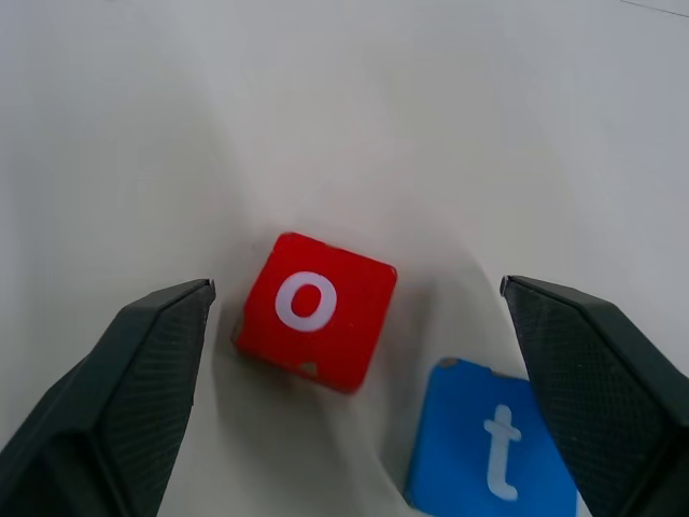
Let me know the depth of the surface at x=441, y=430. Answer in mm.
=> 90 millimetres
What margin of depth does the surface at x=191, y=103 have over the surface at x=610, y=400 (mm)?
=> 80 millimetres
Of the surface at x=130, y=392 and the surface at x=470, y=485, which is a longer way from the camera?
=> The surface at x=470, y=485
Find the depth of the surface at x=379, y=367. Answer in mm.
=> 105 millimetres
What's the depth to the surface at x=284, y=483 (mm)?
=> 92 millimetres
